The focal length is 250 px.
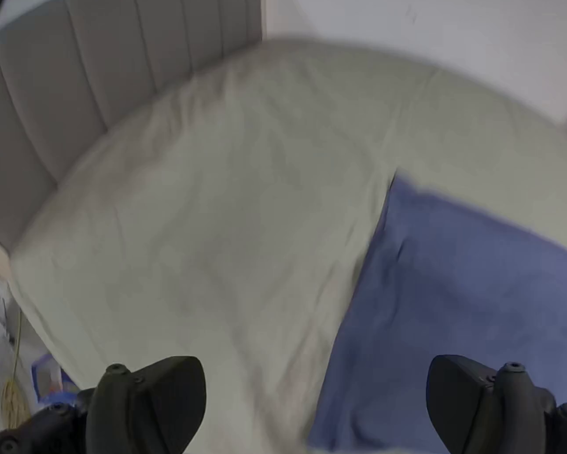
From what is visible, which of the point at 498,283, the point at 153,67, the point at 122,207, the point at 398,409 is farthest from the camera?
the point at 153,67

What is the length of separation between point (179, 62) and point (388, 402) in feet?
2.63

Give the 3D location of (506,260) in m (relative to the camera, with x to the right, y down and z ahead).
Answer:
(0.272, 0.038, 0.220)

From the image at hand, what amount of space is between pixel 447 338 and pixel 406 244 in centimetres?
11.0

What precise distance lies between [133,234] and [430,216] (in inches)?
14.42

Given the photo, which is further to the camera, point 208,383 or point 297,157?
point 297,157

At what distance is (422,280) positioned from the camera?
22.2cm

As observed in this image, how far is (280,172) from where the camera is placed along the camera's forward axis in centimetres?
32.8

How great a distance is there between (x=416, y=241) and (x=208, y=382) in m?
0.25

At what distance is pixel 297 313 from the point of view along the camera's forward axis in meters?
0.21

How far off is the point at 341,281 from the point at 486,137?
1.572ft

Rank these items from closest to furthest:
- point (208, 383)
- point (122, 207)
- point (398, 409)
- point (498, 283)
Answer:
point (398, 409)
point (208, 383)
point (498, 283)
point (122, 207)

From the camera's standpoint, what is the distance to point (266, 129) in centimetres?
39.8

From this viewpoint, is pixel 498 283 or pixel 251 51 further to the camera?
pixel 251 51

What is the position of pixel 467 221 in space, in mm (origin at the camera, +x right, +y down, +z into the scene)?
(232, -10, 258)

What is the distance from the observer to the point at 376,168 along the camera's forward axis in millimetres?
326

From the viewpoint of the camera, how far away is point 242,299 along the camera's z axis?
0.739 ft

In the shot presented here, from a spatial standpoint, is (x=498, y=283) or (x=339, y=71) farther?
(x=339, y=71)

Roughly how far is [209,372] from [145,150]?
37.9cm

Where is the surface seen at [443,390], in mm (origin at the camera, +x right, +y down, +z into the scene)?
(61, 65, 70)

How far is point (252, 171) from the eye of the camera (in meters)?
0.33

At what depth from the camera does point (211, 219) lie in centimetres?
28.6

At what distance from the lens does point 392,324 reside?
0.653 feet
